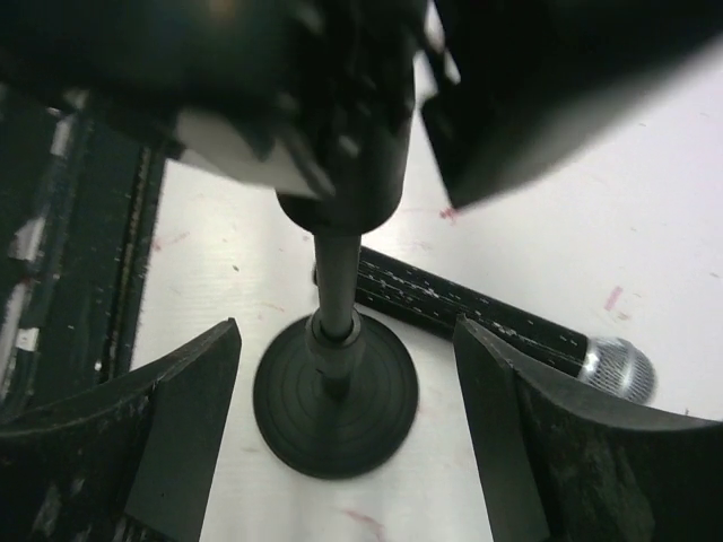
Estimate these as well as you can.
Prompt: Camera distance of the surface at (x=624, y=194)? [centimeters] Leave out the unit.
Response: 37.9

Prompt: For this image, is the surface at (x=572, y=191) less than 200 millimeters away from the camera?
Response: No.

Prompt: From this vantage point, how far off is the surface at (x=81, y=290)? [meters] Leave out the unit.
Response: 0.320

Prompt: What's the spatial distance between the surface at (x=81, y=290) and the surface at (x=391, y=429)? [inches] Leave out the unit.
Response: 9.5

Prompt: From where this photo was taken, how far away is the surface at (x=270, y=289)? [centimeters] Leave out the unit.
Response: 32.7

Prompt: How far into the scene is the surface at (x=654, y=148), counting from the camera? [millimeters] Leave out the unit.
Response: 401

